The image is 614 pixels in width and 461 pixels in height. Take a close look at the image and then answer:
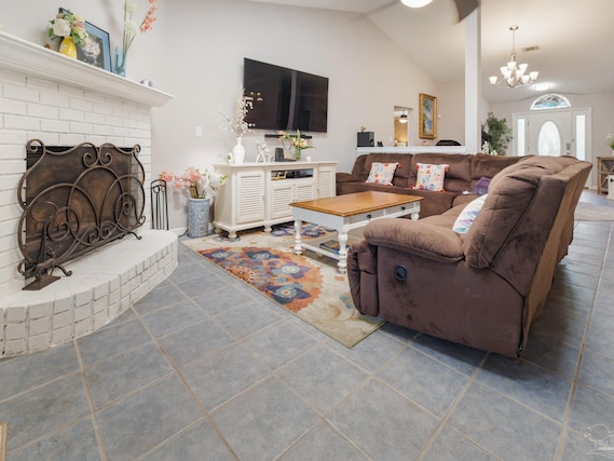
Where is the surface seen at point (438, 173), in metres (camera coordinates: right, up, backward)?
(1.70, 0.74, -4.29)

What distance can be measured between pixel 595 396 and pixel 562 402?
5.9 inches

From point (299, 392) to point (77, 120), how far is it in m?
2.01

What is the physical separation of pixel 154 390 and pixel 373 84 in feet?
19.5

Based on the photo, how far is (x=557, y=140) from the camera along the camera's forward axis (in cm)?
879

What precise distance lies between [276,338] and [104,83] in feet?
6.07

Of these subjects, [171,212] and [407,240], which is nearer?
[407,240]

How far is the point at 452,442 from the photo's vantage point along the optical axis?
42.3 inches

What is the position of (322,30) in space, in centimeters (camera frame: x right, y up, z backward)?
(22, 294, -486)

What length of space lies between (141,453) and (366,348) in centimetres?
100

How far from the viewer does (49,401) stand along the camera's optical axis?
3.97 feet

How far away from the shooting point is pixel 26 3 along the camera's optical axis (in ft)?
6.38

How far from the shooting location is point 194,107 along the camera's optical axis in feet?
11.9

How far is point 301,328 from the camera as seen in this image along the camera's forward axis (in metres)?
1.77

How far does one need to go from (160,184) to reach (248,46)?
2.02 metres

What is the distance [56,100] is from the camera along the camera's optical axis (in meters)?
1.81

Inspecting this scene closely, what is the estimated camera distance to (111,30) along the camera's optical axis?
2603mm

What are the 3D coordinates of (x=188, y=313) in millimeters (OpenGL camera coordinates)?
(-698, -488, -1916)

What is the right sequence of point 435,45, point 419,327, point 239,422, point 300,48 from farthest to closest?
point 435,45 > point 300,48 > point 419,327 > point 239,422

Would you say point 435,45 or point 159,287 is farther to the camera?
point 435,45

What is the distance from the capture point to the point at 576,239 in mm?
3622

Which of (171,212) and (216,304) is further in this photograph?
(171,212)

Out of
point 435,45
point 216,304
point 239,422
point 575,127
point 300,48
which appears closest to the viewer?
point 239,422
